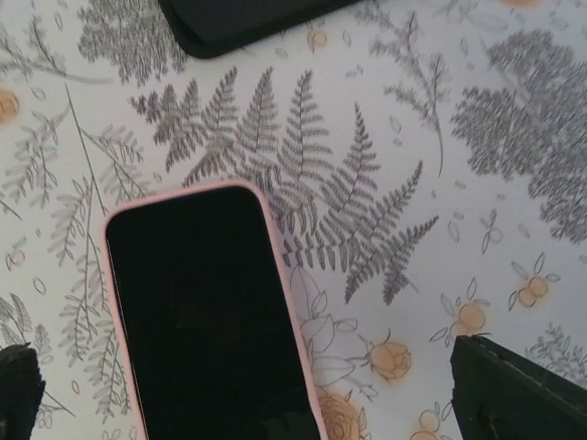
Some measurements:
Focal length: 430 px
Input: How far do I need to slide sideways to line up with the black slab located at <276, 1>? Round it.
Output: 0.01 m to the right
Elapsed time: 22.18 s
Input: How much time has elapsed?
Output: The elapsed time is 22.18 s.
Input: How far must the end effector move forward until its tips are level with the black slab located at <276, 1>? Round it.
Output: about 0.17 m
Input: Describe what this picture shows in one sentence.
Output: A phone with a pink rim lies on a pale surface printed with ferns and flowers, with part of another black object at the top and dark gripper fingertips at the lower sides.
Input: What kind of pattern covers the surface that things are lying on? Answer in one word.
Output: Botanical
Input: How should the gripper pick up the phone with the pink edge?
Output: Gently, by its side edges
